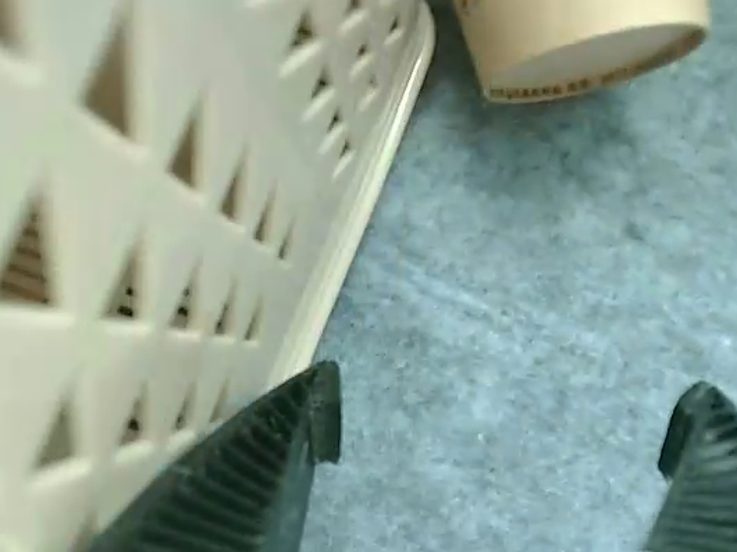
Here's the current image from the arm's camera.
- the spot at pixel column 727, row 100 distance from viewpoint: 7.1 in
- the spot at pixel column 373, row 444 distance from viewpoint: 6.6 in
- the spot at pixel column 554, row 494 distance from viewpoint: 6.5 in
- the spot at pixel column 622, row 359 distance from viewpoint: 6.7 in
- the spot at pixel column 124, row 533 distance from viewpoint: 3.3 in
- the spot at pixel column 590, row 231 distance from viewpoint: 6.9 in
